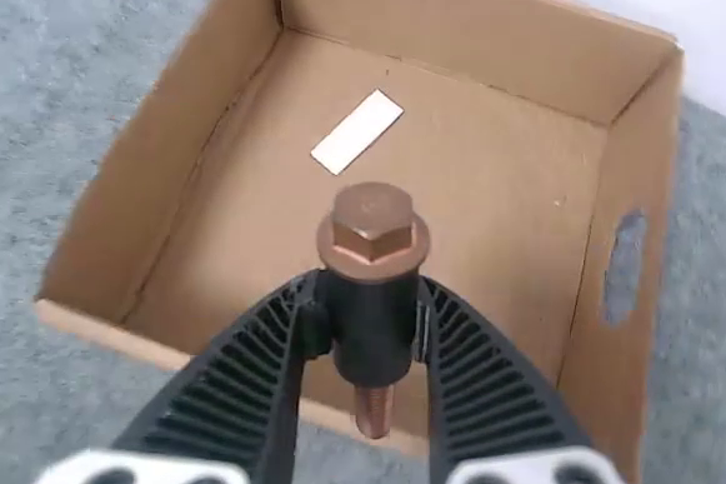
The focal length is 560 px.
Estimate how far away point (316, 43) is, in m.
0.300
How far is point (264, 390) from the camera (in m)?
0.093
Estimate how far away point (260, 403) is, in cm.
9.0
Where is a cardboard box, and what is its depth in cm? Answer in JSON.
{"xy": [532, 135], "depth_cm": 29.1}
